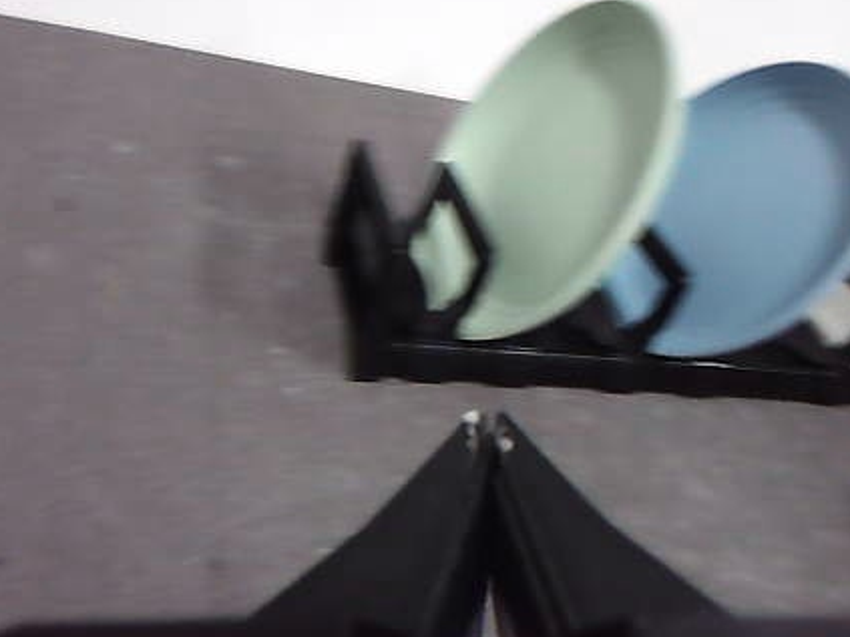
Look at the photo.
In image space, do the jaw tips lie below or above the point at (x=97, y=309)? The jaw tips appear below the point at (x=97, y=309) in the photo.
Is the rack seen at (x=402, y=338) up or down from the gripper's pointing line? For pointing at the rack seen at (x=402, y=338), the required vertical shift in the gripper frame is down.
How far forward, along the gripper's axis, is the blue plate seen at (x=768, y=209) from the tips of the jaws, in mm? Approx. 403 millimetres.
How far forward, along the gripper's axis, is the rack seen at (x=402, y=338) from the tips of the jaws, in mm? Approx. 304 millimetres.
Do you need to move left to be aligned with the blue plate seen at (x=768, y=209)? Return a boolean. False
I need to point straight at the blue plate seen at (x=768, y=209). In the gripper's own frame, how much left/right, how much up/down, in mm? It's 167 millimetres to the right and 90 millimetres down.
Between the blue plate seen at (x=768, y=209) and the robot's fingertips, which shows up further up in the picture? In the picture, the blue plate seen at (x=768, y=209) appears further up.
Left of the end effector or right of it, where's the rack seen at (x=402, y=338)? Confirmed: left.
